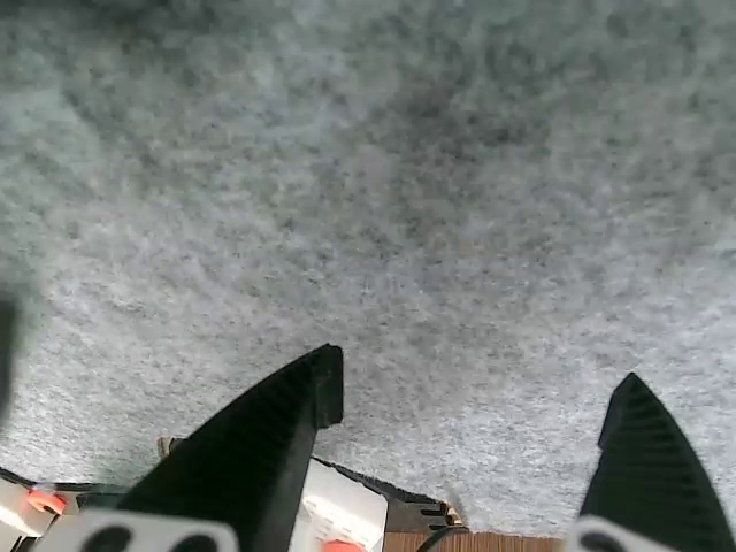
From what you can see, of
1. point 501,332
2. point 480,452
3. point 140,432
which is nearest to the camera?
point 501,332

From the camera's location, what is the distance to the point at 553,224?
4.75 inches

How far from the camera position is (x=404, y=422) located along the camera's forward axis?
0.19m

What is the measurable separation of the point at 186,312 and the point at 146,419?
0.09 meters

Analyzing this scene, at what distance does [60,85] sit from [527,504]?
22.1cm

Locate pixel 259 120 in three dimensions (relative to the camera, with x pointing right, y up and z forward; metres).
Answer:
(-0.026, 0.034, 0.114)

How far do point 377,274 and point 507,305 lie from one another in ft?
0.12

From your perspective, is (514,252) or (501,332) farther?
(501,332)

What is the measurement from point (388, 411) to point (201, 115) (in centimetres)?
12.0

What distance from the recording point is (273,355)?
17.6cm

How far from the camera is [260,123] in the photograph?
0.12 metres

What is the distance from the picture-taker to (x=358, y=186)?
0.401 ft

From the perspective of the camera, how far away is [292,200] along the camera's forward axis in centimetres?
12.9

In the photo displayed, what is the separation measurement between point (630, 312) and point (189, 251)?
0.12 m

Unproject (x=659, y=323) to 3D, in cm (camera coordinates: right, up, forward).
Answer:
(7.4, -1.2, 13.7)

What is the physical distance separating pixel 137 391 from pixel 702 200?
202 millimetres

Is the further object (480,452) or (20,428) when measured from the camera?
(20,428)

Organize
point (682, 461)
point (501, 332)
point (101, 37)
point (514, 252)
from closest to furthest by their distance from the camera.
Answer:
1. point (682, 461)
2. point (101, 37)
3. point (514, 252)
4. point (501, 332)

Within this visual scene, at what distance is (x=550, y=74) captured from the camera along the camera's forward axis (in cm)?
9.8

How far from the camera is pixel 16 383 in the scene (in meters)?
0.22

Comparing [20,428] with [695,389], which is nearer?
[695,389]

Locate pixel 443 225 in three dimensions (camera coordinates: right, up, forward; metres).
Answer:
(0.016, 0.012, 0.126)

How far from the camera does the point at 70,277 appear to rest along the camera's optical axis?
0.16 metres
